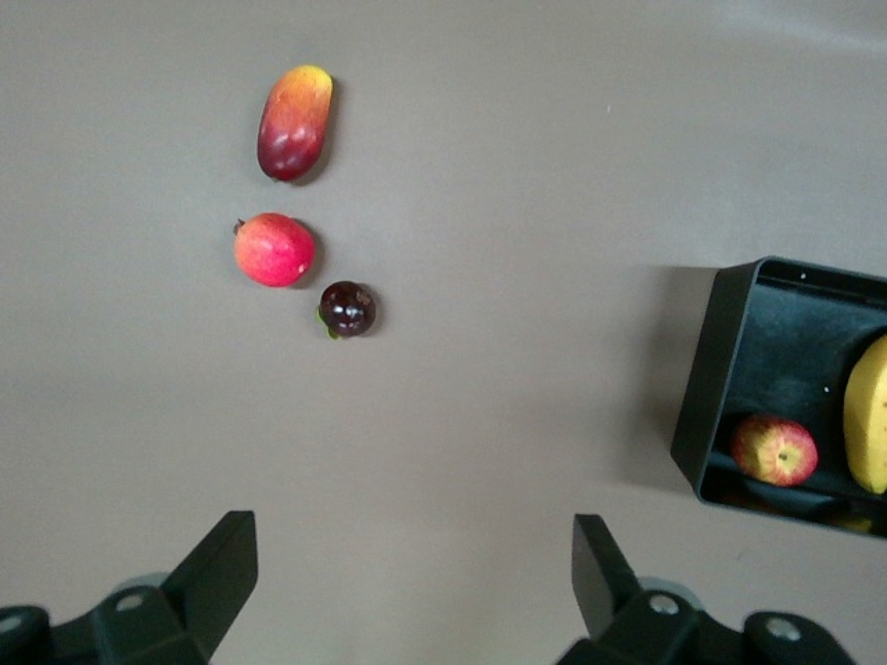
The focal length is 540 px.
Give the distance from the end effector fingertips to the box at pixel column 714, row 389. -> I estimate 17.7 inches.
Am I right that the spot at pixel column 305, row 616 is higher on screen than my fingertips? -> No.
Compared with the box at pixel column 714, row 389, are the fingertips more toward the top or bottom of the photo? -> The fingertips are nearer the bottom of the photo than the box at pixel column 714, row 389.
